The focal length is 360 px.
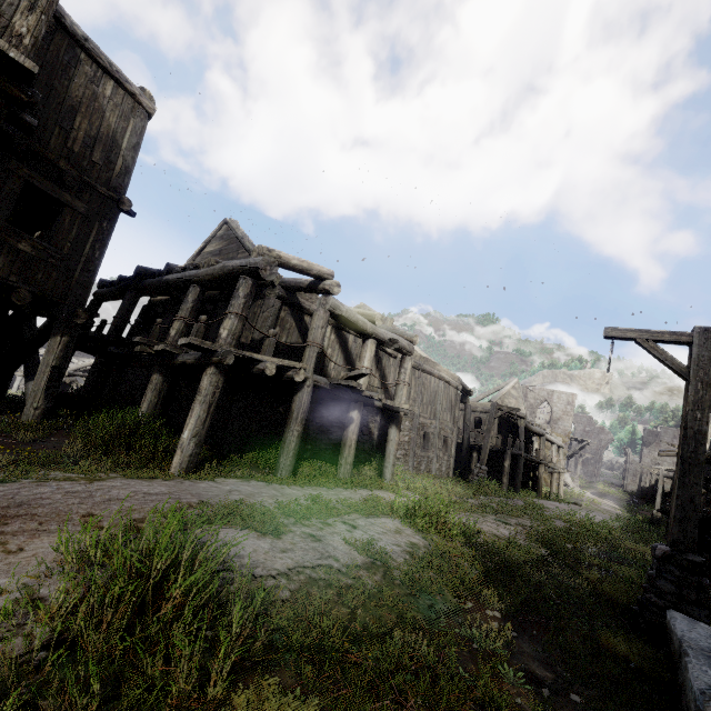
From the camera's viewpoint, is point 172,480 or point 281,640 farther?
point 172,480

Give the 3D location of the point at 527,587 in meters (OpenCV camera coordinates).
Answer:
(2.77, 3.74, 5.73)

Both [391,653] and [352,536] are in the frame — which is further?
[352,536]

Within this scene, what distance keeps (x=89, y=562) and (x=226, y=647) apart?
5.24ft

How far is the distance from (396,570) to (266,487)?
3.05m

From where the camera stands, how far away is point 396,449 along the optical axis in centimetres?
1219

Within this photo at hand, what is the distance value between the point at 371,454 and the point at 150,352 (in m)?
9.48

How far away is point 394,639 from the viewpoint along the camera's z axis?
131 inches

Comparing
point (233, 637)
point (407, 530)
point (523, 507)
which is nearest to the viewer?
point (233, 637)

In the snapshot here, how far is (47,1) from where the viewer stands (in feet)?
18.3

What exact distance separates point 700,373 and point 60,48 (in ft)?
45.1

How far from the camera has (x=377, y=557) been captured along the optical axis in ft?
15.6

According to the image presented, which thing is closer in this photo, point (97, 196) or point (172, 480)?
point (172, 480)

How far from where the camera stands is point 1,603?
2445 mm

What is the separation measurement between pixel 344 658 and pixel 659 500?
39623mm

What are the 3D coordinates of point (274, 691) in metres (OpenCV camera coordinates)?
(-0.53, 2.20, 2.32)

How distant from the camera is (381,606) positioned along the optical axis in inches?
147

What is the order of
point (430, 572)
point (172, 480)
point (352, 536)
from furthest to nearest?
point (172, 480) > point (352, 536) > point (430, 572)

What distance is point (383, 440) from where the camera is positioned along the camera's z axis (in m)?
23.8

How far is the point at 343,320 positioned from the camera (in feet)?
33.7

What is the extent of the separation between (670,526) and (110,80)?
557 inches

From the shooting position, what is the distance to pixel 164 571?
284 centimetres

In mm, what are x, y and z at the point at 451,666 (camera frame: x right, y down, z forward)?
(834, 2694, 3084)
